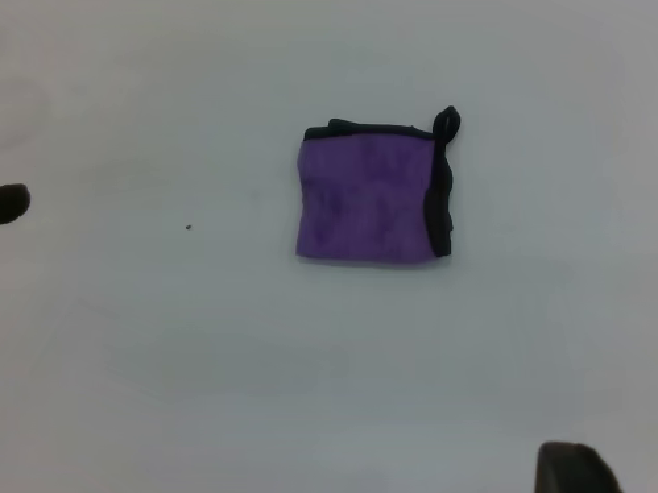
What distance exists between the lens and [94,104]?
674 mm

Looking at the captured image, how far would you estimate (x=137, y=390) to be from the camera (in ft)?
1.721

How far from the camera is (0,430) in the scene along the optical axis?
0.518m

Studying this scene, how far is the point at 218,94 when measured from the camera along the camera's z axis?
0.670 metres

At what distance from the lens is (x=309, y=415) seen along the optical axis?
0.504 meters

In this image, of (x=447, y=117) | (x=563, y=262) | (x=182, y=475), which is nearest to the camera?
(x=182, y=475)

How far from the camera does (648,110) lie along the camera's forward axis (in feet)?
2.034

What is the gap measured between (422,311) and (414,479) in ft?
0.377

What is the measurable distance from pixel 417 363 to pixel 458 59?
27.7 centimetres

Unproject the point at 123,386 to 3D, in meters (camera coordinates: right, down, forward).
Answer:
(-0.136, 0.093, 0.527)

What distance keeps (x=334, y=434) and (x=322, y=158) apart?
21.3 centimetres

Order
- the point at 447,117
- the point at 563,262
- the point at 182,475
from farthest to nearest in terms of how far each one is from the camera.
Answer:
1. the point at 447,117
2. the point at 563,262
3. the point at 182,475

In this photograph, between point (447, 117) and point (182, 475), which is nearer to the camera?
point (182, 475)

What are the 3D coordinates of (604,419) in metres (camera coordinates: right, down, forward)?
(0.167, 0.105, 0.487)

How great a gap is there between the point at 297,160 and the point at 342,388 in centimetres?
19.4

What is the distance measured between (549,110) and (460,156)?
0.267 feet

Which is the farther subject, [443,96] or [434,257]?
[443,96]

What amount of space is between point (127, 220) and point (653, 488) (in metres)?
0.400

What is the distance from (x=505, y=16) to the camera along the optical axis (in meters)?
0.690

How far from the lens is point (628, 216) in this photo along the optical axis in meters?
0.568

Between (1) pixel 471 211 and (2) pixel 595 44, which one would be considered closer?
(1) pixel 471 211

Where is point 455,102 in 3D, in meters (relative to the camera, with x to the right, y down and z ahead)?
(0.100, -0.114, 0.642)

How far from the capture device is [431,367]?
516 millimetres
